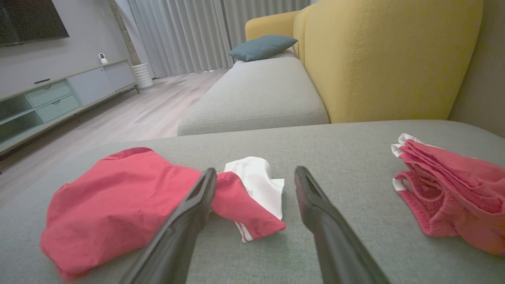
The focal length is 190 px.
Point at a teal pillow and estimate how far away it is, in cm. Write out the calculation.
Position in the image: (257, 49)
Opposite edges: (233, 57), (293, 38)
Size in pixels = sqrt((293 - 233)^2 + (57 - 38)^2) = 63 px
Actual size: about 54.4 cm
Depth = focal length * actual size / size in pixels = 190 * 54.4 / 63 = 164.1 cm
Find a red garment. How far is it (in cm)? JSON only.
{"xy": [109, 210], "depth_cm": 24.5}
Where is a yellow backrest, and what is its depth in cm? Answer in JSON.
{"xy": [384, 49], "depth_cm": 45.2}
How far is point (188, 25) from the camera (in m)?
3.356
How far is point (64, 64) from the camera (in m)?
2.239
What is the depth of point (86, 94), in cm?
214.9
